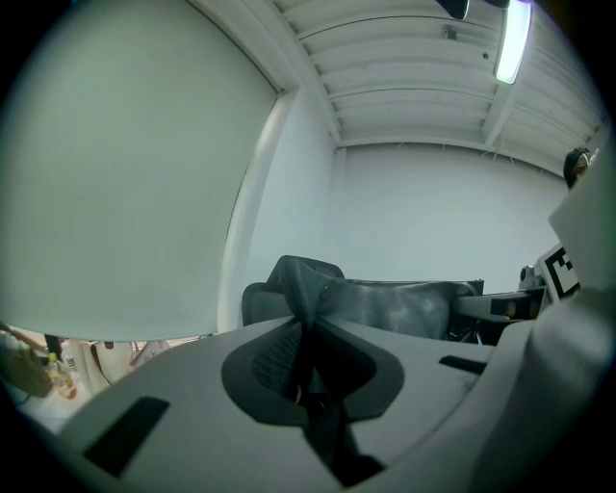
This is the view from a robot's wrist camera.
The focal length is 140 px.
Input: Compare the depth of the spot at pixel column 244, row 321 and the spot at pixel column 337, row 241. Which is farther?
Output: the spot at pixel column 337, row 241
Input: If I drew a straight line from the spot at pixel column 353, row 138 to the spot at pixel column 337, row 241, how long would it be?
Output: 1.40 metres
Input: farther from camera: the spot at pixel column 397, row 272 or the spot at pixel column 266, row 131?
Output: the spot at pixel column 397, row 272
